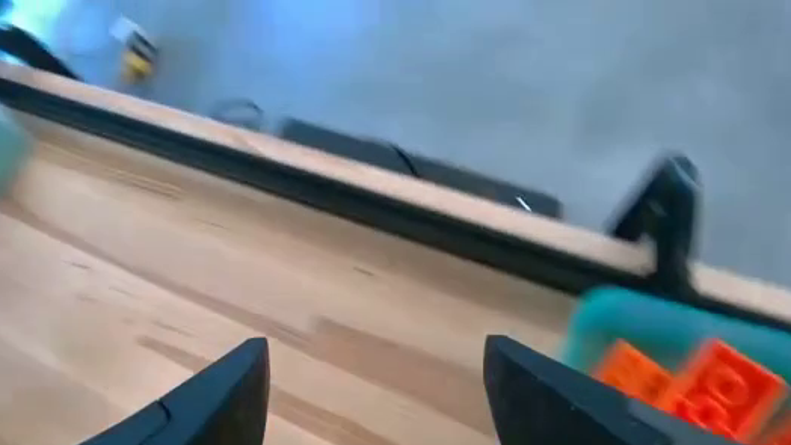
Query: Is the red block seen at (726, 392) less than 10 cm from where the fingers end? Yes or no?
Result: No
Query: left or right for the teal tray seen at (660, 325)
Result: Should be right.
Query: Give the along-axis distance from the fingertip plane to the teal tray. I need it in cm.
Result: That'd be 12.8 cm.
